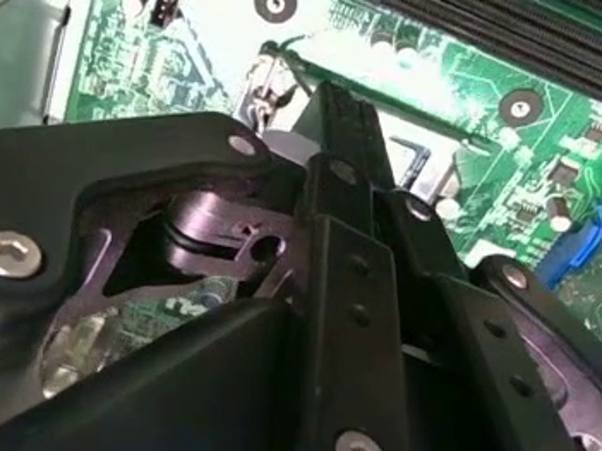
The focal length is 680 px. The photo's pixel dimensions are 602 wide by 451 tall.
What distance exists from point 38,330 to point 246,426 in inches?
0.94

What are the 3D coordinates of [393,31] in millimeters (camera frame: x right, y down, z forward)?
(26, -54, 185)

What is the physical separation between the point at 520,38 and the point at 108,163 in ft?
0.411

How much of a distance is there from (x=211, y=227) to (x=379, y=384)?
0.049m

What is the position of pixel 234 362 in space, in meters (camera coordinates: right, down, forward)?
(-0.008, 0.015, 0.078)

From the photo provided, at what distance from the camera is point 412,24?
0.599 feet

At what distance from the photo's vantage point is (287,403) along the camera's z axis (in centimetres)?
7.3

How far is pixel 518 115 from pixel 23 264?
0.158 m

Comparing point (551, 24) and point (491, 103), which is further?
point (491, 103)

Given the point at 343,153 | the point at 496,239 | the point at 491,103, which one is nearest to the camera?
the point at 343,153

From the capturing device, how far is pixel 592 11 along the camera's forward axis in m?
0.174

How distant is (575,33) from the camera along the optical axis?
0.569ft

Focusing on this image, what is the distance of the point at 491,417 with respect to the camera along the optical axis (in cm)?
8.0

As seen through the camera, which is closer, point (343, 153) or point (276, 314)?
point (276, 314)

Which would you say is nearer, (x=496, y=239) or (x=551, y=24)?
(x=551, y=24)

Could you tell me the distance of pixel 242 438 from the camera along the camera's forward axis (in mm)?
70

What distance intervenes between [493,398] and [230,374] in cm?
3.1

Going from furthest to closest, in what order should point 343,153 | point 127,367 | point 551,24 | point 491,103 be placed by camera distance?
1. point 491,103
2. point 551,24
3. point 343,153
4. point 127,367

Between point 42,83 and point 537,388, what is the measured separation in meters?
0.179

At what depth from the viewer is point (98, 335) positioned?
25.7 cm

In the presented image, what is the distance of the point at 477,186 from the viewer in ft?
0.690

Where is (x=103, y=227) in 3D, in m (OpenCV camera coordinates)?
(-0.028, 0.000, 0.096)

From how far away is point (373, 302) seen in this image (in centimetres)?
8.9
